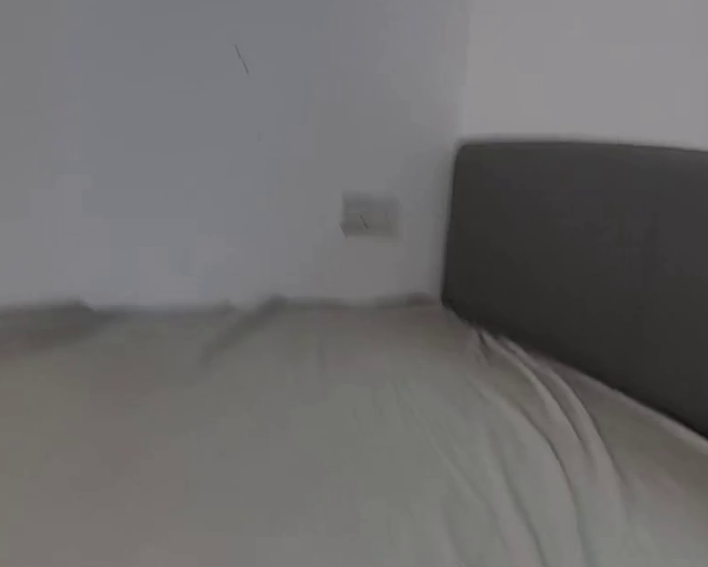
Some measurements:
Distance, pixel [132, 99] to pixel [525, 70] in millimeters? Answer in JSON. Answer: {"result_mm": 1013}
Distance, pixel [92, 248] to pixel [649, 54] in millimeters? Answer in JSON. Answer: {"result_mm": 1369}
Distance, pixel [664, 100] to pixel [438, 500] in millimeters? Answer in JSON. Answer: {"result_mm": 909}
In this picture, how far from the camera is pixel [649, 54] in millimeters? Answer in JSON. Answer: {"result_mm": 935}
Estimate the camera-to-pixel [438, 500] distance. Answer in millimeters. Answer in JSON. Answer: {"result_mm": 572}
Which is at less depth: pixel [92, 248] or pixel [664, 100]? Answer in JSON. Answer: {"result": "pixel [664, 100]"}
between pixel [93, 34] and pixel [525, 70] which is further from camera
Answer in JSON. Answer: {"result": "pixel [525, 70]"}
